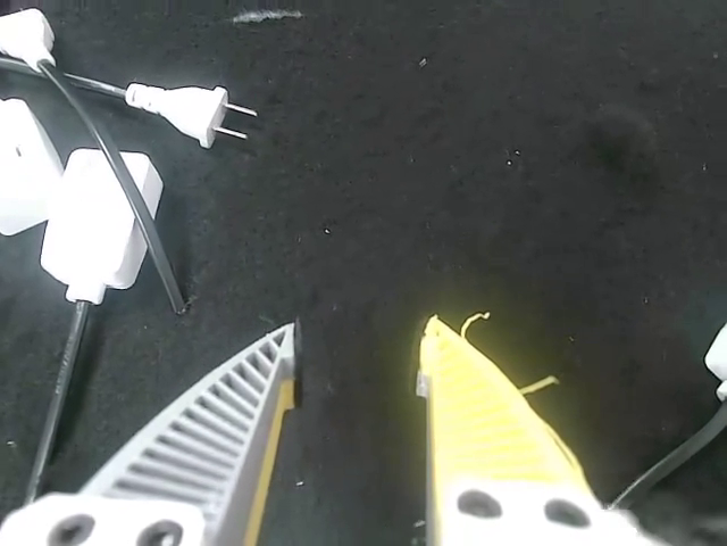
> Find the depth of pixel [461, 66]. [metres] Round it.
0.24 m
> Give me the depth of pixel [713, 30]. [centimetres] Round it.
26 cm
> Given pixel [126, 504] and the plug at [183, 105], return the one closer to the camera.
Pixel [126, 504]
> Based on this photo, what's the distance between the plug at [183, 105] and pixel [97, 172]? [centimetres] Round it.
5 cm
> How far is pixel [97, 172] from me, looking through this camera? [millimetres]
183 mm
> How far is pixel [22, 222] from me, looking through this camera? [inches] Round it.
7 in
